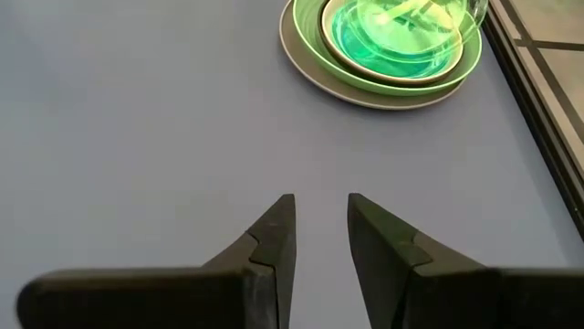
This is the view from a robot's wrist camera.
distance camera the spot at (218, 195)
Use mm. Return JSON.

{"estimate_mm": 297}

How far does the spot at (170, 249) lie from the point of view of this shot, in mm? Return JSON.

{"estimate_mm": 268}

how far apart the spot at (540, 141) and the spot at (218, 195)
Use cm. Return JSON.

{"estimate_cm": 38.7}

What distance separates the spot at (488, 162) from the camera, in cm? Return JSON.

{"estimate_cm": 34.1}

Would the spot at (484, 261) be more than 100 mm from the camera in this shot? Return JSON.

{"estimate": true}

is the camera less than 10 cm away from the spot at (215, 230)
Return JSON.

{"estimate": false}

